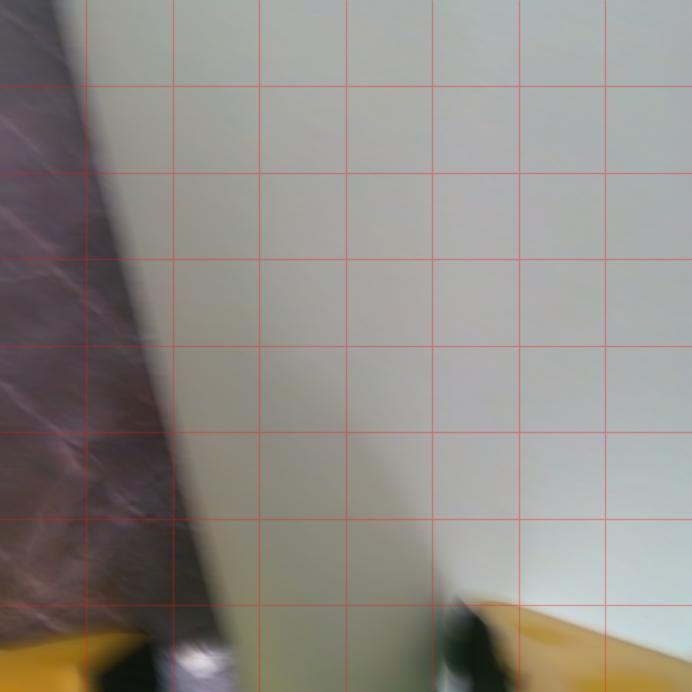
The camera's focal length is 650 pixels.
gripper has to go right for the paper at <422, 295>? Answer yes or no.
yes

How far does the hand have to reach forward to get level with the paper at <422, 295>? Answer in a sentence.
The paper at <422, 295> lies ahead of the gripper tips, along the gripper axis, by 0.7 inches.

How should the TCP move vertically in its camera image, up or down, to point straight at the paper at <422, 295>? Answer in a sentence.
In the camera picture, the jaws need to travel toward the paper at <422, 295> by going up.

